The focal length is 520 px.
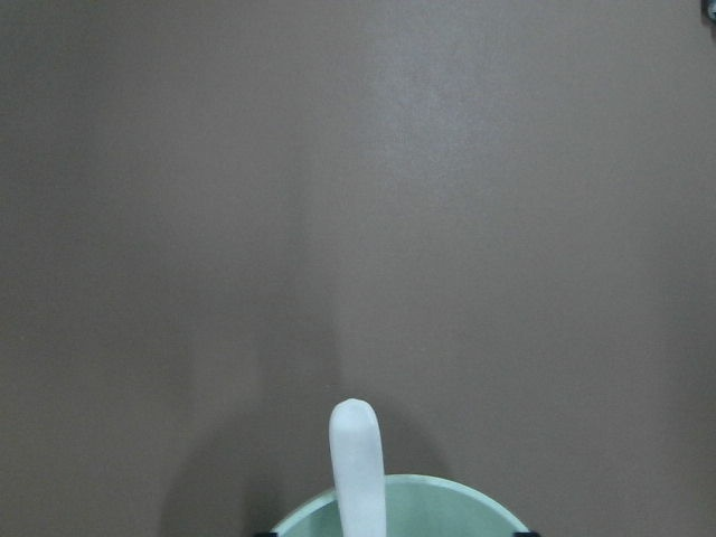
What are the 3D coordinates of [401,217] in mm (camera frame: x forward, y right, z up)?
(262, 21, 27)

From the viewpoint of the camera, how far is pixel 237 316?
238mm

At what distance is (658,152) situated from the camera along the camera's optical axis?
303 mm

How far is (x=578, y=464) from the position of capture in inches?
10.23

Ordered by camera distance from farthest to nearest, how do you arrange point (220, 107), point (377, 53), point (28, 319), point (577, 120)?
point (577, 120)
point (377, 53)
point (220, 107)
point (28, 319)

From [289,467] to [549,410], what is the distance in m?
0.132

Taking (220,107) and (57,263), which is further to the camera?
(220,107)

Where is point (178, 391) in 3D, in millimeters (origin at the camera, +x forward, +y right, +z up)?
(228, -79, -52)

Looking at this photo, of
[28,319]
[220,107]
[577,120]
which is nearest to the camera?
[28,319]

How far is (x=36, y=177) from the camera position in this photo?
23.1 cm

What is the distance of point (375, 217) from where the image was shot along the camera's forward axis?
26.0cm

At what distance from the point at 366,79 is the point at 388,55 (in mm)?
20

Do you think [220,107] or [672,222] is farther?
[672,222]

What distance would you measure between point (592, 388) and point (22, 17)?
332 millimetres

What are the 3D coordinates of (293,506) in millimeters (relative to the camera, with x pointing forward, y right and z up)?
(227, -28, -103)

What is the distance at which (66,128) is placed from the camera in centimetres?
23.7

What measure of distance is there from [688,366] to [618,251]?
73mm

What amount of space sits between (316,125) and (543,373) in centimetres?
16.9

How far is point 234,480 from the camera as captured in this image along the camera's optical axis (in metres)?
0.225

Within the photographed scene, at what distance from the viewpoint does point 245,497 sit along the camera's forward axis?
22.5cm

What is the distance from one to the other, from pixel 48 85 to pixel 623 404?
0.322 m

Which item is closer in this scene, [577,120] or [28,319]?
[28,319]

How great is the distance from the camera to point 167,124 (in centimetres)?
24.6
